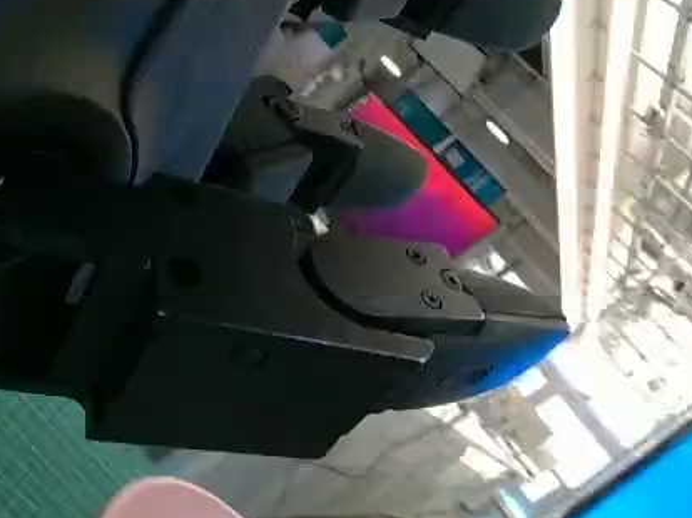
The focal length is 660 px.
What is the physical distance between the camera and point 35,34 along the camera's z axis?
54 mm

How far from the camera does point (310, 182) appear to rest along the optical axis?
0.454 ft

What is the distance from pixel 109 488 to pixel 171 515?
15.8cm

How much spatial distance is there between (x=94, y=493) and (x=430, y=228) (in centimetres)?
113.5

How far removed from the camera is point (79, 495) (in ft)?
1.29

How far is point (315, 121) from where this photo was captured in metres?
0.14

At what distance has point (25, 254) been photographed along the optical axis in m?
0.06

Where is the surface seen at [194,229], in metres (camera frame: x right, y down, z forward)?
(-0.017, -0.003, 0.072)

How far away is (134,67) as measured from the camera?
0.06 meters

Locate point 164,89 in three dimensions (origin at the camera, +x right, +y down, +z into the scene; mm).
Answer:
(-19, -18, 68)

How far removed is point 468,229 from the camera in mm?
1493

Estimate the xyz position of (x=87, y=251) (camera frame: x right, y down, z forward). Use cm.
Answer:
(-2.5, -0.1, 6.1)

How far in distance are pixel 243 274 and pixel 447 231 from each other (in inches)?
56.12

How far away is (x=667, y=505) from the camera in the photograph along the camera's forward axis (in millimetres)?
1076

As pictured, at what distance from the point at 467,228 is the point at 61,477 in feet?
3.96

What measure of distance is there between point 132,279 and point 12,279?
11 mm

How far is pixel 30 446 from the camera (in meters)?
0.38
